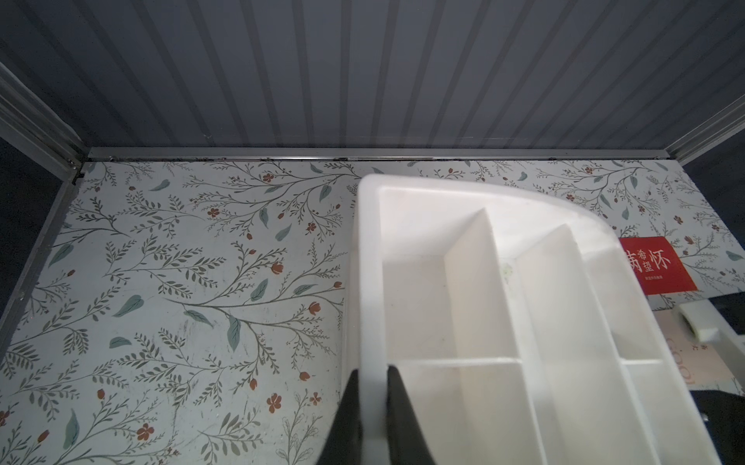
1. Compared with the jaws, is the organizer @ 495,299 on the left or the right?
Right
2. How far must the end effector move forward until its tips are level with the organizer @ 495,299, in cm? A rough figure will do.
Approx. 5 cm
